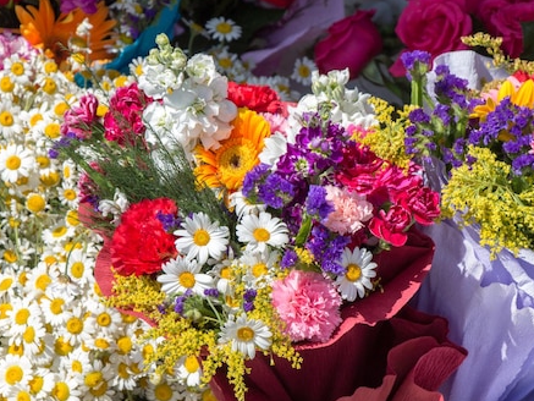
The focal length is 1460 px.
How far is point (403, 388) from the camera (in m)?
1.20
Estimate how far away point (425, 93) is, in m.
1.24
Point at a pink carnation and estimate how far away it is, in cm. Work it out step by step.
Pixel: (307, 306)
Opposite edges: (286, 276), (329, 338)
Size in pixels = √((329 − 286)² + (338 − 276)²) = 75 px
True size ≈ 5.7 cm
Distance from the camera = focal length × true size / size in pixels = 1460 × 5.7 / 75 = 111.0 cm
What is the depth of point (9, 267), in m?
1.39
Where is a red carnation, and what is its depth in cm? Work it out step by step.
Pixel: (143, 239)
Opposite edges: (127, 274), (160, 198)
Size in pixels = √((160 − 127)² + (274 − 198)²) = 83 px
True size ≈ 6.5 cm
Distance from the camera = focal length × true size / size in pixels = 1460 × 6.5 / 83 = 114.3 cm
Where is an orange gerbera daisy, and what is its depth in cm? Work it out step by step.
Pixel: (65, 29)
Opposite edges: (20, 21), (114, 39)
Size in pixels = √((114 − 20)² + (39 − 21)²) = 96 px
True size ≈ 10.5 cm
Distance from the camera = focal length × true size / size in pixels = 1460 × 10.5 / 96 = 159.7 cm
